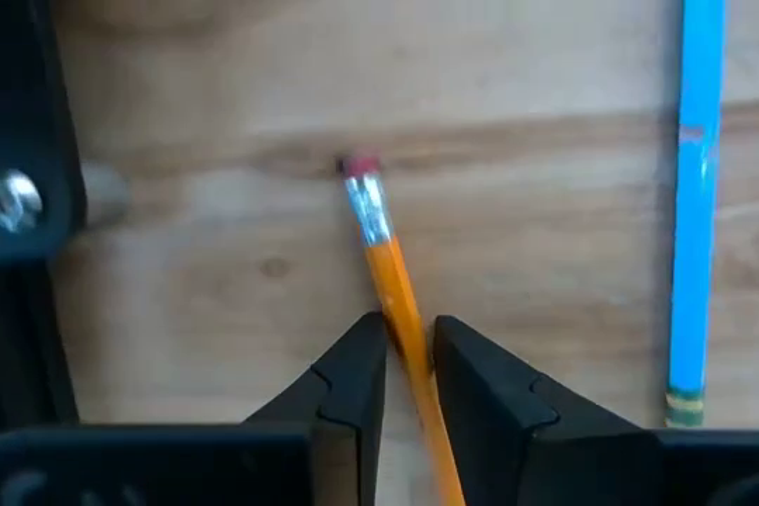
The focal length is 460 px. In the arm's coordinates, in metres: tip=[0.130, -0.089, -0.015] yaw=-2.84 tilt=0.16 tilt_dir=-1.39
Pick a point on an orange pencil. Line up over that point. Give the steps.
Orange pencil: pixel (390, 274)
Going straight down, the gripper lands at: (416, 336)
Offset right in the picture ≈ -0.006 m
Offset up in the picture ≈ 0.017 m
Picture right, in the arm's axes = (cos(yaw), sin(yaw)) = (cos(-2.84), sin(-2.84)) = (-0.955, -0.297)
Picture up, in the arm's axes = (-sin(yaw), cos(yaw)) = (0.297, -0.955)
Move = offset right × picture right + offset up × picture up = -0.006 × (-0.955, -0.297) + 0.017 × (0.297, -0.955) = (0.011, -0.014) m
Goal = tip + move = (0.130, -0.089) + (0.011, -0.014) = (0.141, -0.103) m
Distance to move = √(0.011² + (-0.014)²) = 0.018 m
Lined up already (within 0.02 m)? 0.018 < 0.02, so yes
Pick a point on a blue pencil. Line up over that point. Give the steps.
Blue pencil: pixel (693, 211)
Going straight down, the gripper lands at: (416, 336)
Offset right in the picture ≈ 0.060 m
Offset up in the picture ≈ 0.031 m
Picture right, in the arm's axes = (cos(yaw), sin(yaw)) = (cos(-2.84), sin(-2.84)) = (-0.955, -0.297)
Picture up, in the arm's axes = (-sin(yaw), cos(yaw)) = (0.297, -0.955)
Move = offset right × picture right + offset up × picture up = 0.060 × (-0.955, -0.297) + 0.031 × (0.297, -0.955) = (-0.048, -0.047) m
Goal = tip + move = (0.130, -0.089) + (-0.048, -0.047) = (0.082, -0.136) m
Distance to move = √((-0.048)² + (-0.047)²) = 0.067 m
Lined up already (within 0.02 m)? 0.067 ≥ 0.02, so no
